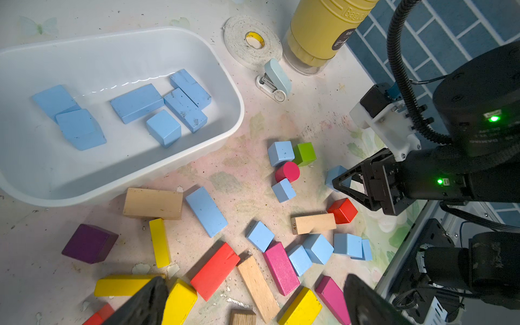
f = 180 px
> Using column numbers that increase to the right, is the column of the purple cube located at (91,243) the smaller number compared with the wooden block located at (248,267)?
Yes.
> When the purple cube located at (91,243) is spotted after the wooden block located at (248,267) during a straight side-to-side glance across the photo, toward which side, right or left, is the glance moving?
Left.
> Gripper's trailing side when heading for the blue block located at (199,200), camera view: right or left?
Right.
